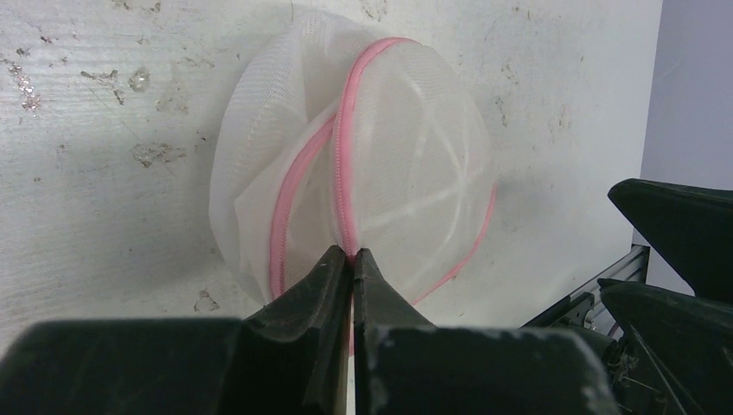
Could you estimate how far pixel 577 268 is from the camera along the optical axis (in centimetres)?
47.8

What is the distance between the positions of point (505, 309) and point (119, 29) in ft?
1.252

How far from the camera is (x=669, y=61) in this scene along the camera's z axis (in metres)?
0.539

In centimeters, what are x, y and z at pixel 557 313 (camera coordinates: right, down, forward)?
(23.5, 12.4, 45.4)

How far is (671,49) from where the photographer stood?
0.535 meters

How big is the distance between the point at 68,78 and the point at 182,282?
0.101 meters

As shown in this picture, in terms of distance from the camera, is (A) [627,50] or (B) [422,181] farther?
(A) [627,50]

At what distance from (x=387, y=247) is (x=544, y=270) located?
32.9 cm

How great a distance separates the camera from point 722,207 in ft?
0.556

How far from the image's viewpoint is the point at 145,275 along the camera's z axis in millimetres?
177

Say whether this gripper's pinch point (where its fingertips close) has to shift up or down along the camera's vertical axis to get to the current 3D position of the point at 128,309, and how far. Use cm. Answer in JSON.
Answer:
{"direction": "down", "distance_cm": 2.9}

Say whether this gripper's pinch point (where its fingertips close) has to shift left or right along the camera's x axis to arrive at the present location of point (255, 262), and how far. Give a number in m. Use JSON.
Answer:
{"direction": "left", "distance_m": 0.041}

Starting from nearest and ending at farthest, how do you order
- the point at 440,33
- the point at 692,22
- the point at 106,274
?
the point at 106,274 → the point at 440,33 → the point at 692,22

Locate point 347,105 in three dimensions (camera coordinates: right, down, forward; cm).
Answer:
(-0.6, -4.1, 14.4)

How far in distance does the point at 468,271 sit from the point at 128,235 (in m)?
0.263

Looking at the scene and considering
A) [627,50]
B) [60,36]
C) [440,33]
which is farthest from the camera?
[627,50]

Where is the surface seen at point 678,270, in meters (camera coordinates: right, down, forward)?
(0.168, 0.031, 0.198)

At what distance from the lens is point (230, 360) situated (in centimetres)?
3.5

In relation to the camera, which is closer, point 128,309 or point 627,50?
point 128,309

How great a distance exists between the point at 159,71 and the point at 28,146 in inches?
2.31

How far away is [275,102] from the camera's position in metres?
0.173

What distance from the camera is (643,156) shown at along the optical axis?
587mm

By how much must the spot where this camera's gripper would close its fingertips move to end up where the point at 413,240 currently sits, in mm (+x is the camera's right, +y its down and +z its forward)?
(28, -4, 25)

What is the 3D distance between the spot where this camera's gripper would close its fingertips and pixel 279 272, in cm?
3.3

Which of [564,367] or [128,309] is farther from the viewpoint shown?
[128,309]

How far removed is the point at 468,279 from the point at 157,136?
0.269m

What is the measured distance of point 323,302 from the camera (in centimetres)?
8.9
